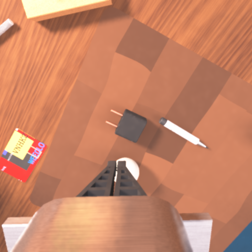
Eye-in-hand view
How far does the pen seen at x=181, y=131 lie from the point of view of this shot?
I'd say 28.9 cm.

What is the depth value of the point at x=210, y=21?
That's 24.7 cm.

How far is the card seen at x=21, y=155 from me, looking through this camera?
Estimated at 32.3 cm.

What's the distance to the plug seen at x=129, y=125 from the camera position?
It's roughly 27.5 cm from the lens.

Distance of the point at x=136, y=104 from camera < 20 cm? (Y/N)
N.

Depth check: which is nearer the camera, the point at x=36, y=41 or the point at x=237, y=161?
It looks like the point at x=36, y=41 is nearer.

